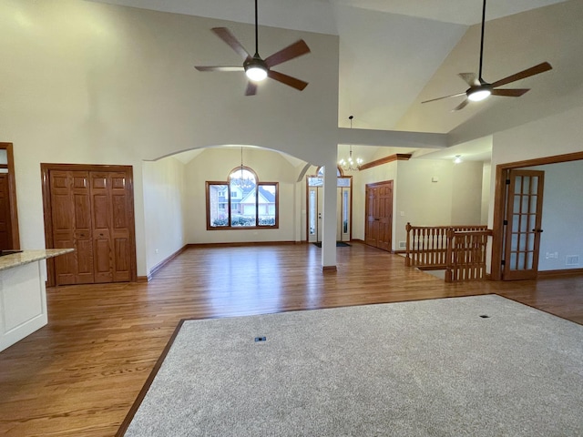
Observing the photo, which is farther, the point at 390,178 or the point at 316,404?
the point at 390,178

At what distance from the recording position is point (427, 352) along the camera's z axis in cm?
235

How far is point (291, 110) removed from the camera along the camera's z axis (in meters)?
4.73

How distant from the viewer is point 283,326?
286 centimetres

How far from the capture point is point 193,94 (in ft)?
14.4

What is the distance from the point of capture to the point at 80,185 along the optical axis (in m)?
4.27

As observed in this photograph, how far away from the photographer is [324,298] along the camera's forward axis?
3.74 metres

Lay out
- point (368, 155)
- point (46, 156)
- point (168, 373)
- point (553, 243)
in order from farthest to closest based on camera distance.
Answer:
1. point (368, 155)
2. point (553, 243)
3. point (46, 156)
4. point (168, 373)

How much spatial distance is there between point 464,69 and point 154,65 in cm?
593

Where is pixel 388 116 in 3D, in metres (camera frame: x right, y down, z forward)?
(2.75, -2.91, 6.86)

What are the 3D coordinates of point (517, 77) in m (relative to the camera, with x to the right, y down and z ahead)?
(2.59, -1.61, 2.77)

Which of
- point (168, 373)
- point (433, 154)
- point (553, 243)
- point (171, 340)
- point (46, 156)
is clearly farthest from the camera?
point (433, 154)

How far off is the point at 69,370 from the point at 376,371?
106 inches

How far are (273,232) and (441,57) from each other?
21.5 ft

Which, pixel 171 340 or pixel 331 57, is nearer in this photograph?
pixel 171 340

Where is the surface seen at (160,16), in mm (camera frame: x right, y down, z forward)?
(-2263, -3493, 4191)

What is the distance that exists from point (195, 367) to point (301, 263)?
395 centimetres

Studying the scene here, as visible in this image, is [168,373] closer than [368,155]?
Yes

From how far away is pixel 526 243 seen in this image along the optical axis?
484 centimetres

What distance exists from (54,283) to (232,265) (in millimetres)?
3147

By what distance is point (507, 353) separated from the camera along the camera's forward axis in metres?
2.34

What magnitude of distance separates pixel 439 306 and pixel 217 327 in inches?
119

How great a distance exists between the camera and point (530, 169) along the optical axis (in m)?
4.71
